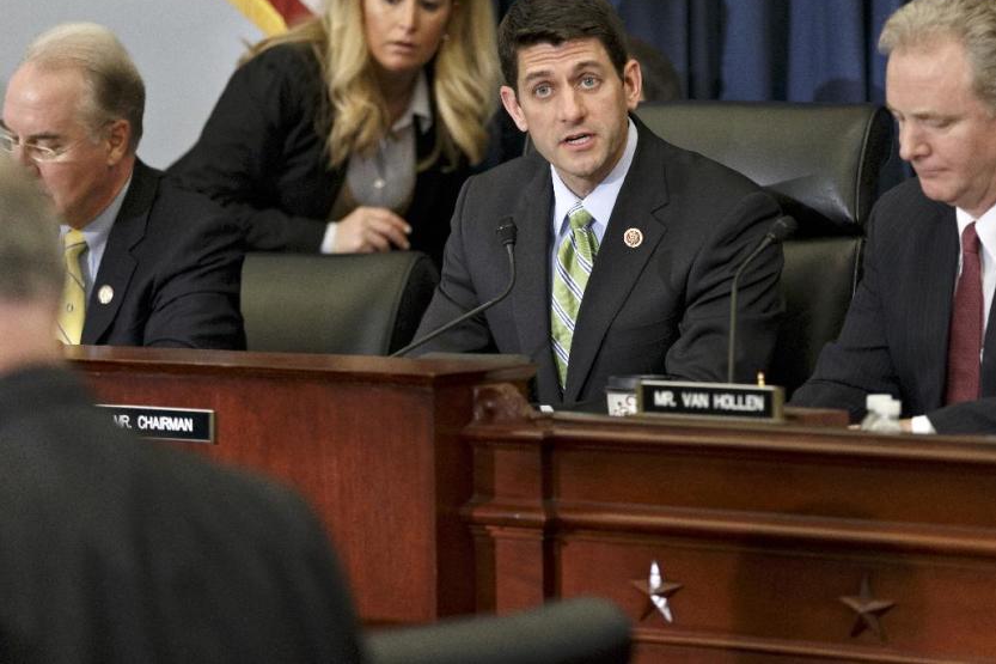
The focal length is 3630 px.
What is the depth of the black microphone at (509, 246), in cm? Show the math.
Opposite edges: (513, 220), (400, 357)
Actual size across the line of sight: about 27.9 cm
Size in the image = sqrt((513 - 400)^2 + (357 - 220)^2) = 178 px
Distance from the camera = focal length * actual size / size in the image = 3630 * 27.9 / 178 = 569.0 cm
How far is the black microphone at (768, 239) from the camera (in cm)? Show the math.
Opposite edges: (792, 217), (726, 381)
Actual size across the line of sight: about 25.7 cm
Size in the image = sqrt((792 - 726)^2 + (381 - 217)^2) = 177 px
Distance from the camera = focal length * actual size / size in the image = 3630 * 25.7 / 177 = 527.1 cm
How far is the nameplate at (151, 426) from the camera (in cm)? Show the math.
Opposite edges: (100, 406), (215, 414)
Actual size across the line of sight: about 14.4 cm
Size in the image = sqrt((215 - 100)^2 + (414 - 406)^2) = 115 px
Distance from the camera = focal length * actual size / size in the image = 3630 * 14.4 / 115 = 454.5 cm
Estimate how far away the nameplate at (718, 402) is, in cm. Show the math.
Opposite edges: (636, 396), (783, 403)
Actual size across the line of sight: about 17.2 cm
Size in the image = sqrt((783 - 636)^2 + (403 - 396)^2) = 147 px
Distance from the camera = focal length * actual size / size in the image = 3630 * 17.2 / 147 = 424.7 cm
